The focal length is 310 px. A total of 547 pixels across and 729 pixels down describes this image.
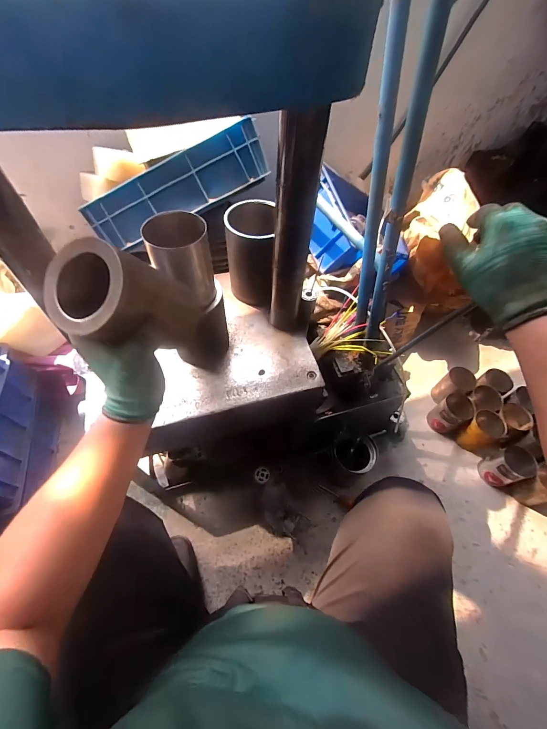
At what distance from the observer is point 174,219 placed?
18.19 inches

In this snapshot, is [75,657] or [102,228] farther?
[102,228]

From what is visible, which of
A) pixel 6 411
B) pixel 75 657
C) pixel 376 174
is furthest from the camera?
pixel 6 411

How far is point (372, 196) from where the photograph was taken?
55.7cm

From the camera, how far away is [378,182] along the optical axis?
21.15 inches

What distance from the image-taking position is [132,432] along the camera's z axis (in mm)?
356

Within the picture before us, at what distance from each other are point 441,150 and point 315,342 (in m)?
0.966

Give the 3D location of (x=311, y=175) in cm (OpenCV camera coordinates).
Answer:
(5.5, -27.3, 45.3)

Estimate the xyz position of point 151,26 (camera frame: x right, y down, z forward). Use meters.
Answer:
(-0.104, -0.289, 0.267)

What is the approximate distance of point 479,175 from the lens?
1.194m

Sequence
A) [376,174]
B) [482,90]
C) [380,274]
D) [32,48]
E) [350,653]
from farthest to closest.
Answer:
[482,90] → [380,274] → [376,174] → [350,653] → [32,48]

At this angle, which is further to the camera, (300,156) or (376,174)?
(376,174)

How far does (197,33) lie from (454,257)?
336 mm

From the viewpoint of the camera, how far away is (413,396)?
1159 millimetres

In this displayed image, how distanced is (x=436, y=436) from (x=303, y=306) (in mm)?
719

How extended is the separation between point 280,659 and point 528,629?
820 mm

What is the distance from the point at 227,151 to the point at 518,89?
1126 mm

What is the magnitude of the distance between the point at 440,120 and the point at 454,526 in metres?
1.298

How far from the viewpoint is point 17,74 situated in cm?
25.2

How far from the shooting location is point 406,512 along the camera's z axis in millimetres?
448

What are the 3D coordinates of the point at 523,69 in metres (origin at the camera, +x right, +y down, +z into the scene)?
(0.804, -0.948, 1.007)

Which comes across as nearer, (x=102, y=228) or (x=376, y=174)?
(x=376, y=174)

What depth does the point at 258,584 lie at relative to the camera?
2.657 ft
